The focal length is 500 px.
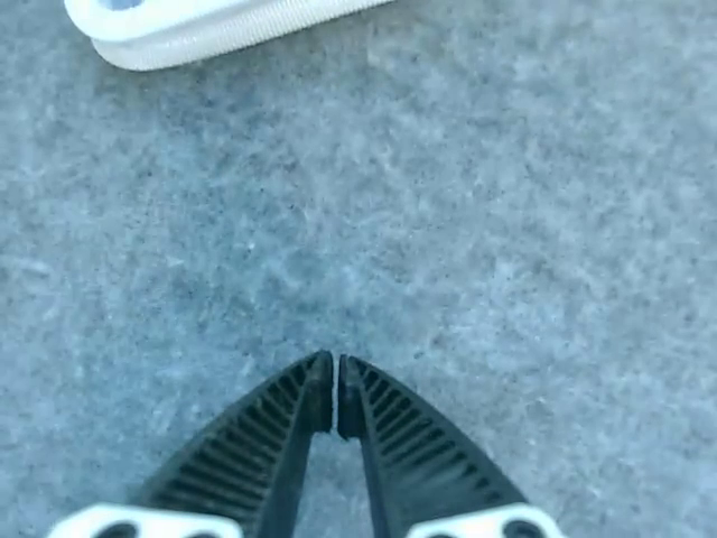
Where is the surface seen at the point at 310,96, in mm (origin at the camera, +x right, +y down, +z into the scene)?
(-19, -55, 161)

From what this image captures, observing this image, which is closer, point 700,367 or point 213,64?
point 700,367

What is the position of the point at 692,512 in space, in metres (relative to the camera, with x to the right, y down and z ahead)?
(0.078, 0.059, 0.123)

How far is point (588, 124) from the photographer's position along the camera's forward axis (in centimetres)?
15.1

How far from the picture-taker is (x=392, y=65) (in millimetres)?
161

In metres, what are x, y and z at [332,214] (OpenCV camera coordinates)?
(-0.012, -0.016, 0.151)

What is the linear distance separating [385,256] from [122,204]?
0.277 feet

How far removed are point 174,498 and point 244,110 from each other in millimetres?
120

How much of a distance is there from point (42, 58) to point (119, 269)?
0.277ft

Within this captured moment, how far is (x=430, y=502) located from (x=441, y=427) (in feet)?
0.06

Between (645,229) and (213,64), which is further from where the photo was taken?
(213,64)

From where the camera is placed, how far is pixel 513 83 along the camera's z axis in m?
0.16

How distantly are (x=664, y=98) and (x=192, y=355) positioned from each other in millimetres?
158

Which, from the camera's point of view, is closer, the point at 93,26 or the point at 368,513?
the point at 368,513

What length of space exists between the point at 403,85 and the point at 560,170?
0.06m

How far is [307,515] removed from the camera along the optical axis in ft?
0.43

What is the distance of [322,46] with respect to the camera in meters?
0.17

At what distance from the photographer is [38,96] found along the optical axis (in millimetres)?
171

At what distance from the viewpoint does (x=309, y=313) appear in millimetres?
144

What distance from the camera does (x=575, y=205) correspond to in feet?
0.48

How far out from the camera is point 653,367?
0.13 metres
